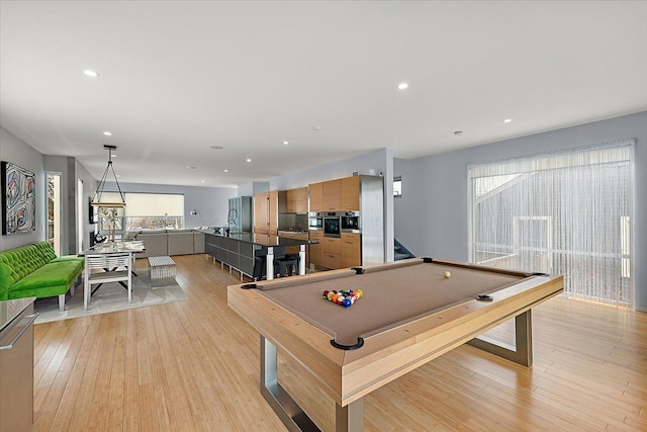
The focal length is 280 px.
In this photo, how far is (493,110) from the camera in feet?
11.5

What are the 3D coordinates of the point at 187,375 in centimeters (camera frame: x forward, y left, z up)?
(232, 111, -130)

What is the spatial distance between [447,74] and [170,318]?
4.14m

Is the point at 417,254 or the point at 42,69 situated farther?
the point at 417,254

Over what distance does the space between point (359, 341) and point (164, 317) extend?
3.43m

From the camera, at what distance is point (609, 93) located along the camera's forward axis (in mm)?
3033

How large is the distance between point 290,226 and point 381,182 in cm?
376

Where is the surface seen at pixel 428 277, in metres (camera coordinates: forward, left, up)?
(2.46, -0.90, -0.53)

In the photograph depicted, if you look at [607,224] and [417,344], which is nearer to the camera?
[417,344]

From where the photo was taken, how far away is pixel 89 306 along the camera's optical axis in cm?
409

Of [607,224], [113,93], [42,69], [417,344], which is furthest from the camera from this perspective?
[607,224]

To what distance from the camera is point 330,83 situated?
274 cm

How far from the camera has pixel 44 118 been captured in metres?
3.60

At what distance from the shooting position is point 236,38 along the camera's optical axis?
202 centimetres

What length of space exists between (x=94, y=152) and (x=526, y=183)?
789cm

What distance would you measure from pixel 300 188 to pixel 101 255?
14.9ft

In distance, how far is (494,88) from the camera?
9.43ft

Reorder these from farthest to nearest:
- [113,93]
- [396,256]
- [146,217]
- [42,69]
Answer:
[146,217] → [396,256] → [113,93] → [42,69]

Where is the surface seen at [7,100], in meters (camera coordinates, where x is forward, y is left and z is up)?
(3.03, 3.36, 1.23)

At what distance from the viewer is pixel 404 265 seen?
2.96 meters

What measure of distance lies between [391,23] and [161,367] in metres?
3.21

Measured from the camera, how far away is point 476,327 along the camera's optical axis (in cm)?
152

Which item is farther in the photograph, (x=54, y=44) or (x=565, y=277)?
(x=565, y=277)
